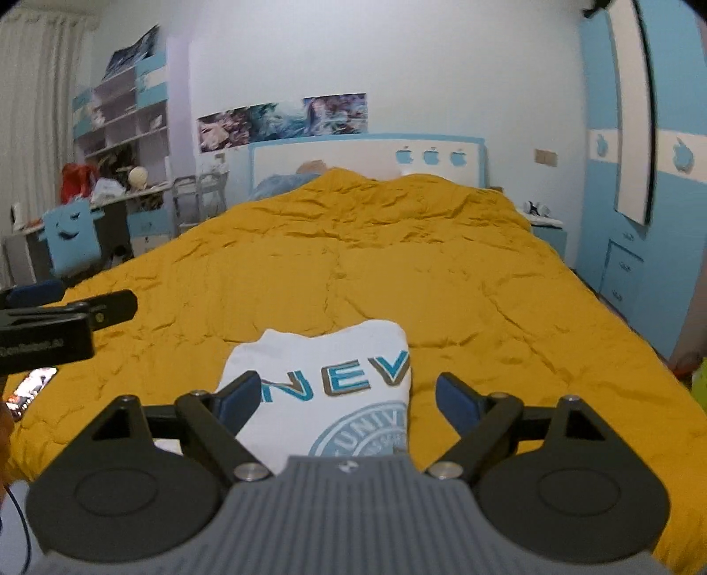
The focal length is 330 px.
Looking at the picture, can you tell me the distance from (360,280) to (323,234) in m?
0.555

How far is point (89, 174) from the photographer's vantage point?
211.6 cm

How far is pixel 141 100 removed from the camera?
177.6 centimetres

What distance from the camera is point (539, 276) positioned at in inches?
30.88

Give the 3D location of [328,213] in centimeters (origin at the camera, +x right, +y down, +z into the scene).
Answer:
(-10.4, -41.5, 156.2)

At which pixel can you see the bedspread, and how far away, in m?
(398,266), 0.886 m

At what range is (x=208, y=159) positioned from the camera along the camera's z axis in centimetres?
220.3

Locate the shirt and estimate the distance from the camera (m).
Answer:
[327,354], 0.485 m

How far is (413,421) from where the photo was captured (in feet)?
1.227

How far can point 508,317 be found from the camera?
0.593 meters

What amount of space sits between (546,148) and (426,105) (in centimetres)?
84.2

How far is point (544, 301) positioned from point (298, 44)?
2.185 m

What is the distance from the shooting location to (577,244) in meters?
1.943

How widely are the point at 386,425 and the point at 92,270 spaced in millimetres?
2325

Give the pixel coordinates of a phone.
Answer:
(31, 385)

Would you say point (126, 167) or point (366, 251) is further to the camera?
point (126, 167)

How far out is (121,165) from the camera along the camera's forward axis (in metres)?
2.327

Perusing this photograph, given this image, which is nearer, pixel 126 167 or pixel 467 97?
pixel 467 97

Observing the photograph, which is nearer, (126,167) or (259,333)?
(259,333)

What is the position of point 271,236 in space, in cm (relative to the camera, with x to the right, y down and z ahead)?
(-32.4, -26.2, 133.1)
